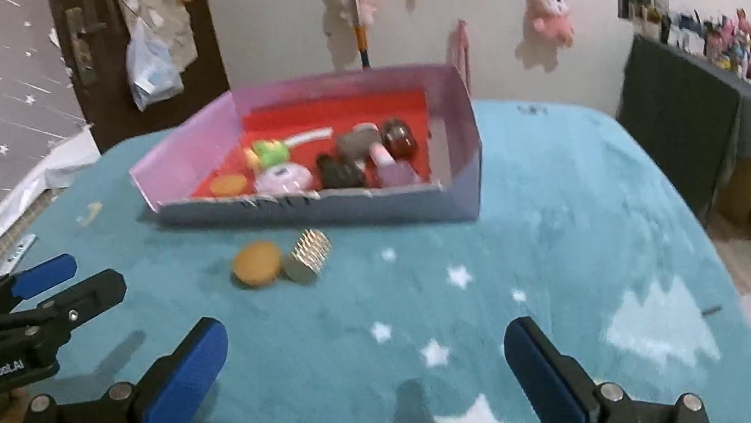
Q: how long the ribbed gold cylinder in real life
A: 3.9 cm
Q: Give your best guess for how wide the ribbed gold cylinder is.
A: 2.4 cm
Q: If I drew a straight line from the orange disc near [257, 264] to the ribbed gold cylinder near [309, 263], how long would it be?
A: 4.1 cm
